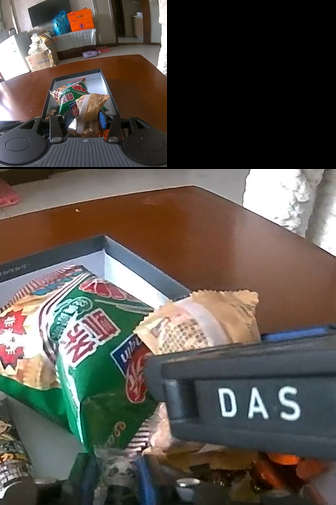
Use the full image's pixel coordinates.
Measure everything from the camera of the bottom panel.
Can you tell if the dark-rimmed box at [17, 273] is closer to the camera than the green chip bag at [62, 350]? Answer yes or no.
No
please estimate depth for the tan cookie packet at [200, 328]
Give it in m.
0.153 meters
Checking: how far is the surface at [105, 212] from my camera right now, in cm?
50.4 centimeters
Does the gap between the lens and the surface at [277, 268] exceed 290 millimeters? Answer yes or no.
Yes
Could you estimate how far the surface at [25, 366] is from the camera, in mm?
164 millimeters
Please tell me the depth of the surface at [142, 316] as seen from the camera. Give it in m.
0.177 meters
